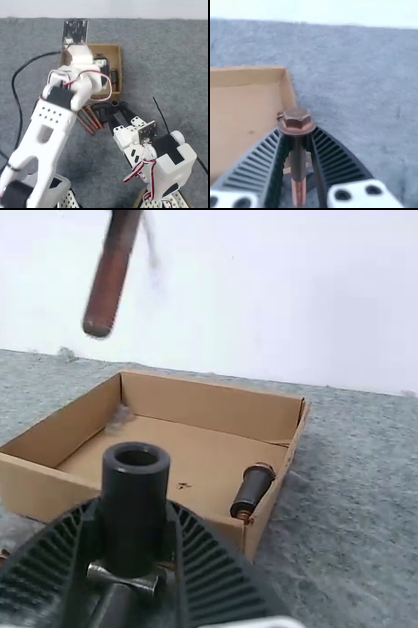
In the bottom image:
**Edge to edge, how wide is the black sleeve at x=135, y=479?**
Something like 19 millimeters.

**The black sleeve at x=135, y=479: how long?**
close to 40 millimeters

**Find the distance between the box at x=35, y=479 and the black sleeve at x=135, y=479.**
My estimate is 125 millimeters.

